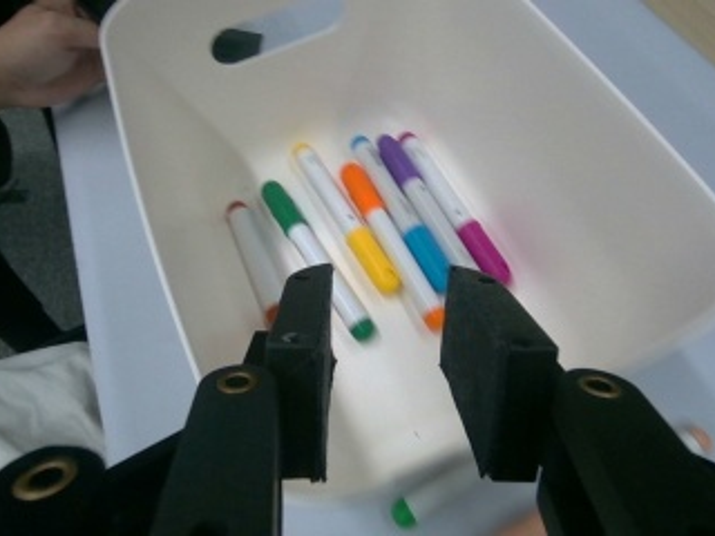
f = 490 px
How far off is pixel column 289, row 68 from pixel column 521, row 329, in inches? Best guess: 11.1 inches.
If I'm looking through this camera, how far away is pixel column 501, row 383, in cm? Looks like 7.4 centimetres.
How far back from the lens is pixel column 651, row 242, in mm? Roughly 197 millimetres.
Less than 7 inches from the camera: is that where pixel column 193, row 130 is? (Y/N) N
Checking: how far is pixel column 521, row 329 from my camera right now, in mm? 78 millimetres.
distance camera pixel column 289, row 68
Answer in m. Approximately 0.314 metres.
